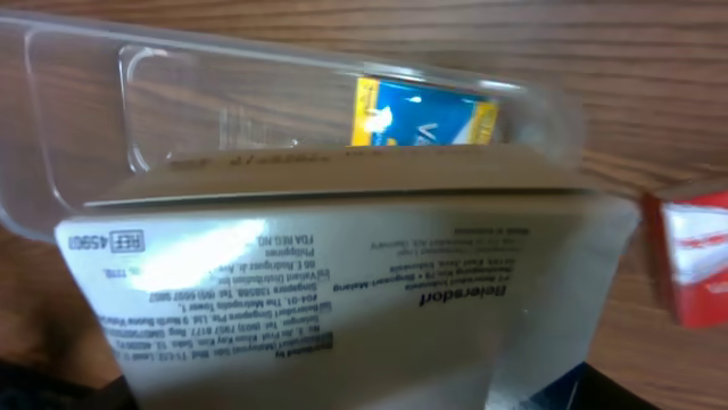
Who's closer to the camera, the container @ <228, 103> or the box @ <423, 114>? box
How far would I have to move to get from the container @ <228, 103> to the spot at pixel <681, 271> in a straight line in metres? Roughly is fine. Digits only. 0.32
The spot at pixel <380, 54> or the spot at pixel <184, 149>, which one's closer? spot at pixel <380, 54>
what depth is the spot at pixel <224, 345> at
In metres, please. Roughly is fine. Digits only. 0.06
From where this photo was taken, how far away is the spot at pixel <681, 271> in metres? Roughly is fine. Digits only. 0.22
Estimate the camera's range to the spot at pixel <576, 71>. In metres, please. Roughly is fine. Digits only. 0.22
How far would I have to move to get from the box @ <423, 114> to the spot at pixel <145, 35> in a straight line in metres? Roughly is fine. Digits only. 0.22
What is the distance between the camera and the spot at pixel <257, 17> in metres? Roughly is fine. Digits only. 0.25
